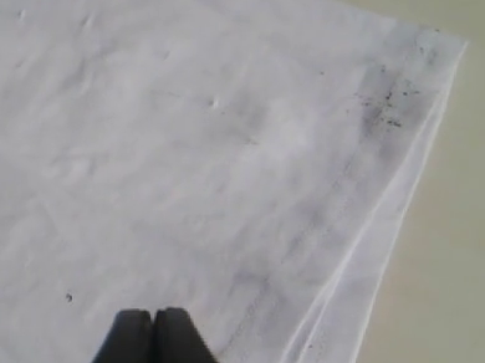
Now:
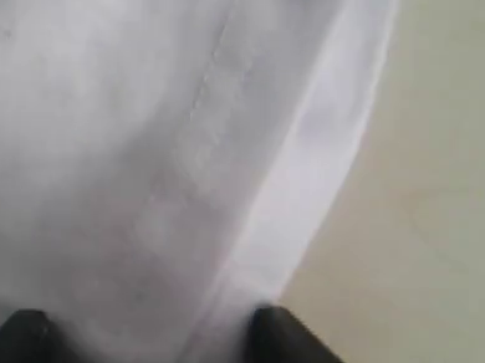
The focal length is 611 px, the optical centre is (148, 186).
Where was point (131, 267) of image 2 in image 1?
[234, 293]
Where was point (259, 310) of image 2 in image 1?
on the gripper
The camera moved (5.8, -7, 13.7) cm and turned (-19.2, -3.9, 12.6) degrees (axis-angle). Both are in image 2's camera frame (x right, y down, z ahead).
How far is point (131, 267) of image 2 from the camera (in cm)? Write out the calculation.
In image 1: (234, 293)
Lens distortion: small
Without the rotation = (234, 293) rotated by (19.2, 3.9, -12.6) degrees = (276, 61)
Parallax in y = 61 - 267 = -206 px
Pixels from centre = 61 - 186 = -125 px
Depth = (focal length * move down - pixels from centre * move ahead) / parallax = (611 * (-7) - (-125) * 13.7) / (-206) = (-4277 - (-1712.5)) / (-206) = -2564.5 / (-206) = 12.4 cm
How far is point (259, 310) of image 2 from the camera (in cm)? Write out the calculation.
In image 1: it moves with the camera, so can't triangulate
Depth by eye ≈ 11.6 cm
